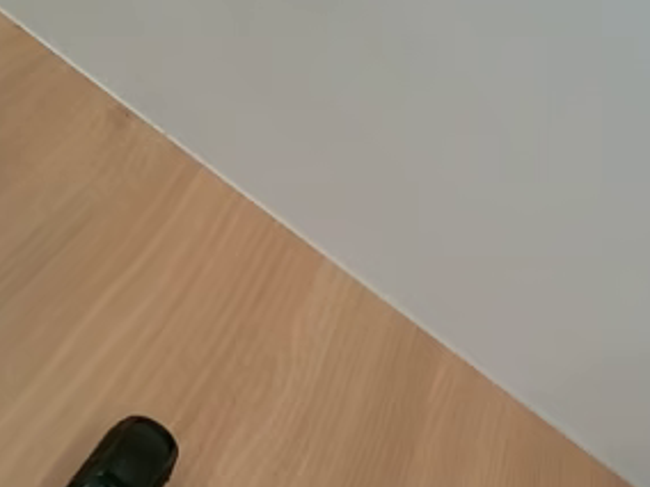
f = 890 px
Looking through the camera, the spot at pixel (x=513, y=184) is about 17.0 in away.
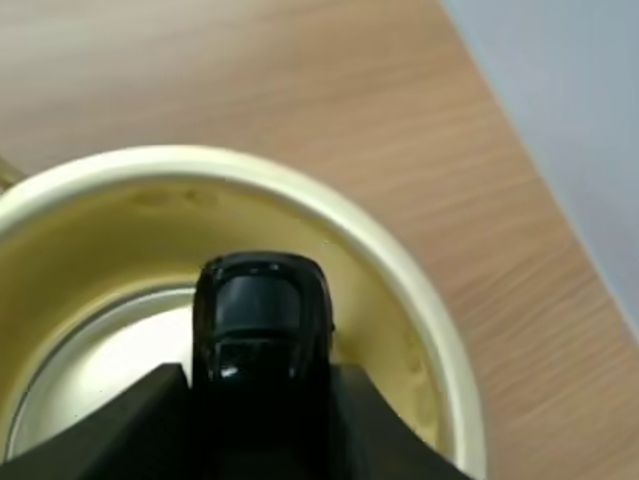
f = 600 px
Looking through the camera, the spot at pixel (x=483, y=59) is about 11.7 in away.
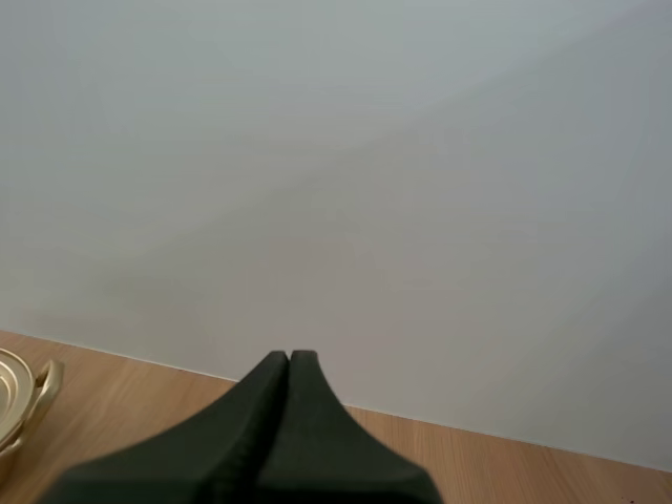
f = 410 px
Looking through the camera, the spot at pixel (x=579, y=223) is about 14.5 in away.
